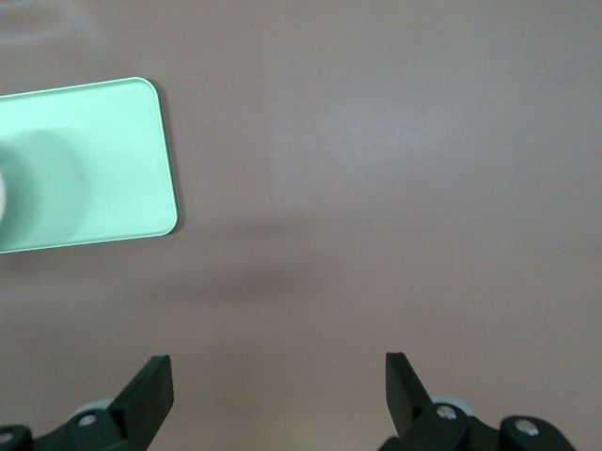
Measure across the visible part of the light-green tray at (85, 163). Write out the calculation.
Real size ≈ 26.7 cm
Opposite edges: (72, 86), (89, 242)
Size in pixels = sqrt((89 - 72)^2 + (242 - 86)^2) = 157 px
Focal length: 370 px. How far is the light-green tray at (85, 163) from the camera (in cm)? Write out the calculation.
Distance from the camera = focal length * real size / size in pixels = 370 * 26.7 / 157 = 62.9 cm
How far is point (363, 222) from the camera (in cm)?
61.4
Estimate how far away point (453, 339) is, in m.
0.64
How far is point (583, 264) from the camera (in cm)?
60.1
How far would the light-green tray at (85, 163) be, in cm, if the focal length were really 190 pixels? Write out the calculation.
Distance from the camera = focal length * real size / size in pixels = 190 * 26.7 / 157 = 32.3 cm
